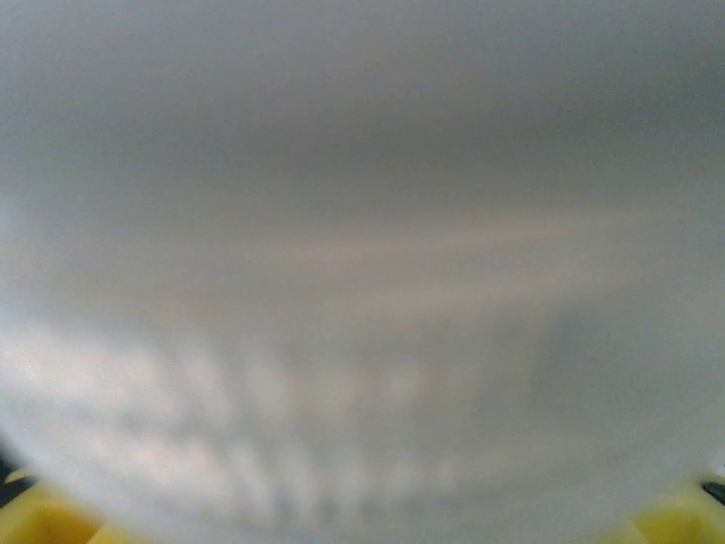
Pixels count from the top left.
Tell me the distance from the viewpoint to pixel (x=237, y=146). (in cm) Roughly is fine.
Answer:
12 cm
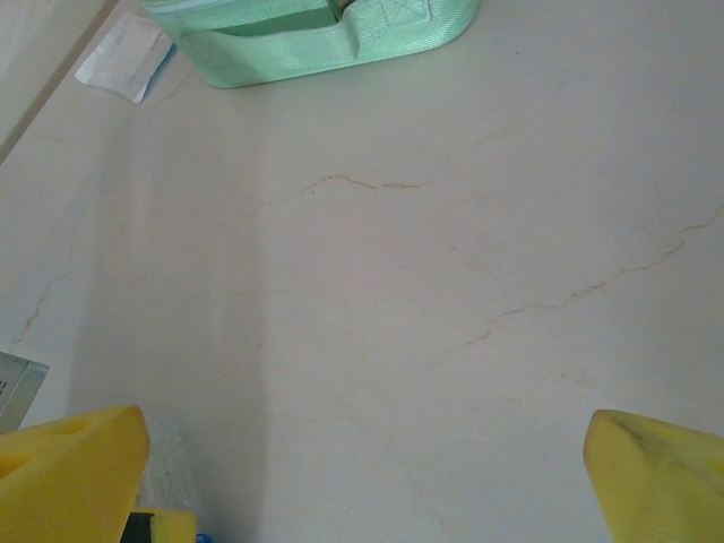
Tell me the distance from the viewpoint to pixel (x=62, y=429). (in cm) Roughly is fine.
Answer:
8 cm
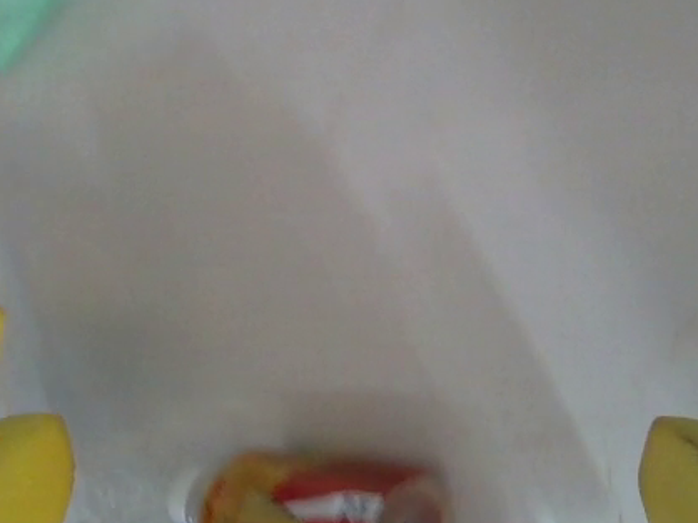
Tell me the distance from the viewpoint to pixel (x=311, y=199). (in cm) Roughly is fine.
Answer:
31 cm
